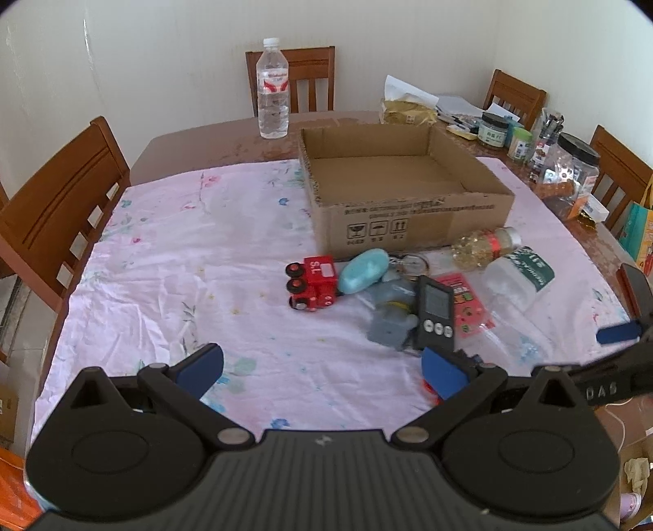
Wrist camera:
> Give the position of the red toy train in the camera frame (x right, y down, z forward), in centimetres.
-1.1, 0.9, 28.5
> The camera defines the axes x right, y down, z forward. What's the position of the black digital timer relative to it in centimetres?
9.6, 5.2, 24.8
